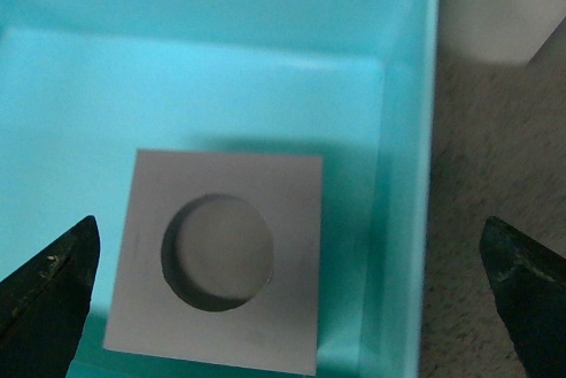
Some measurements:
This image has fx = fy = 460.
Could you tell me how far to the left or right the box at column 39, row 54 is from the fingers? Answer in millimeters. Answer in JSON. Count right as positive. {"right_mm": -164}
